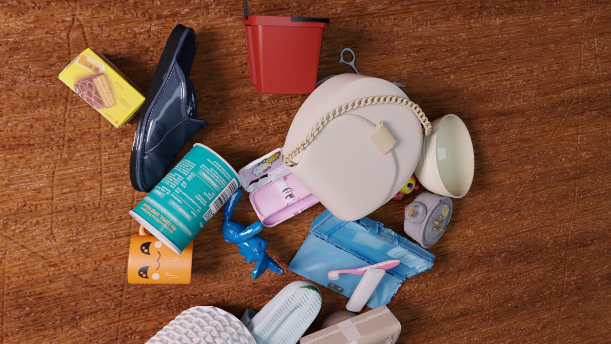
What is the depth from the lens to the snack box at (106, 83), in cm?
66.2
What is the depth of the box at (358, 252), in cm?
83.3
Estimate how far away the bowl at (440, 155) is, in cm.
80.5
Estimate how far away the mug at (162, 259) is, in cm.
72.9
